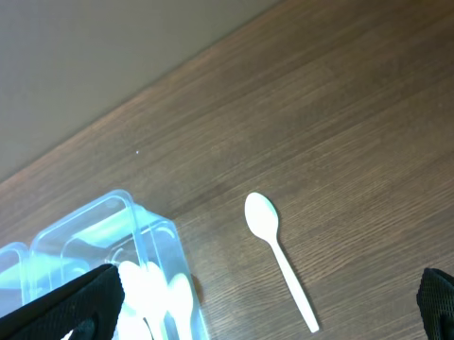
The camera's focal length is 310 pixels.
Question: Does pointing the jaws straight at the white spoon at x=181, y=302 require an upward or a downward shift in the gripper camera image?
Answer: down

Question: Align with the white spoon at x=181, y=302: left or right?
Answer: left

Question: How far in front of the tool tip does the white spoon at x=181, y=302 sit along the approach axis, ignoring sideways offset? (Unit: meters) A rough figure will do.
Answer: 0.18

